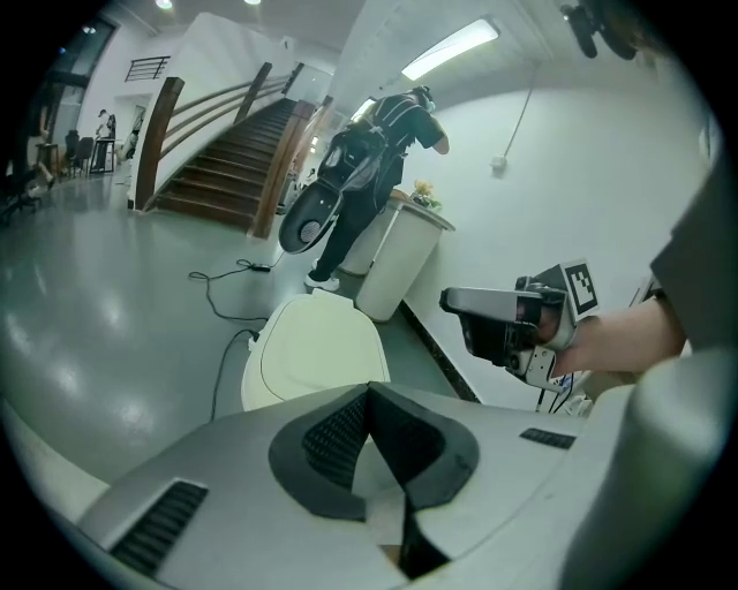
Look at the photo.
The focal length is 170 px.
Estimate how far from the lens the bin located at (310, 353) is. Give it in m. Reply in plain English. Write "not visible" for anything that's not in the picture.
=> Estimated at 0.240 meters.
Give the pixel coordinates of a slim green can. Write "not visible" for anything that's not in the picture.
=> not visible
